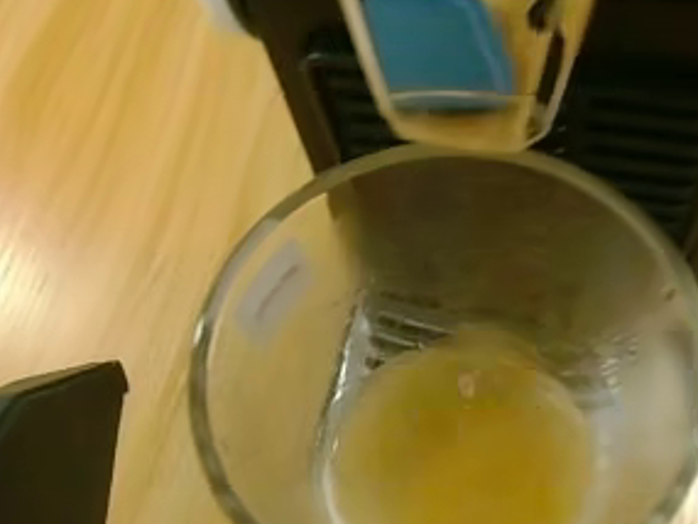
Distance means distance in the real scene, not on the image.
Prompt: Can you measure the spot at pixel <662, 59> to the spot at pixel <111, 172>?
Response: 0.208 meters

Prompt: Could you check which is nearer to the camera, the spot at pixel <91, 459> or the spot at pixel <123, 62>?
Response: the spot at pixel <91, 459>

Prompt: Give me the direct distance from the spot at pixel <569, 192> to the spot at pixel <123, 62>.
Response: 0.230 meters

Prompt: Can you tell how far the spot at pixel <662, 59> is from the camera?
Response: 0.106 meters

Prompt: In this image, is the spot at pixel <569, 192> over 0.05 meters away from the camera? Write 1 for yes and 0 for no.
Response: 1

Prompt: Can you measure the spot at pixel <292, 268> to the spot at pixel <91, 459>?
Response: 0.042 meters

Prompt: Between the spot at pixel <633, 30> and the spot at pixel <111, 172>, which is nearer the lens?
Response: the spot at pixel <633, 30>

